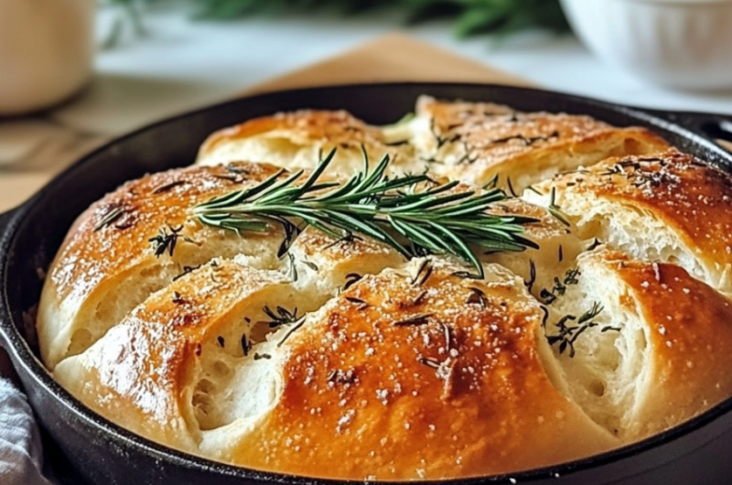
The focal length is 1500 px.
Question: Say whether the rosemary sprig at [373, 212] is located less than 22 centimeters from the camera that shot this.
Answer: No.

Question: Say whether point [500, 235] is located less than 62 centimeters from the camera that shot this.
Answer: Yes.

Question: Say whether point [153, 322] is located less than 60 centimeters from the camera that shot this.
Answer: Yes.

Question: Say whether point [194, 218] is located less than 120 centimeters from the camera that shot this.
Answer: Yes.

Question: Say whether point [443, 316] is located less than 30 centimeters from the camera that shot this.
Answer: No.

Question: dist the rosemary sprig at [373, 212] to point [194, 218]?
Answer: Around 62 millimeters.

